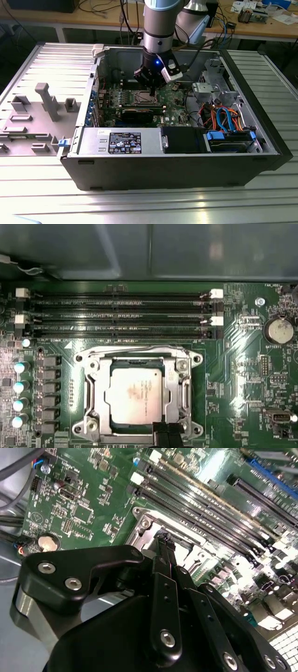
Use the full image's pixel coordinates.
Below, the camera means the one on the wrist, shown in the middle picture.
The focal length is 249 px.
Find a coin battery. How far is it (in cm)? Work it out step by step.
Location: (278, 330)
Edges: (278, 315), (278, 343)
Apparent size = 343 - 315 = 28 px
Real size ~ 2.2 cm
Depth = focal length * real size / apparent size = 249 * 2.2 / 28 = 19.6 cm
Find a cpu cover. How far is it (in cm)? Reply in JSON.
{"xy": [93, 387], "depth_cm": 19.3}
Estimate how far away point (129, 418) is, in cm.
18.8
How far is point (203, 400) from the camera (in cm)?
19.7
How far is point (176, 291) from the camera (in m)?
0.200
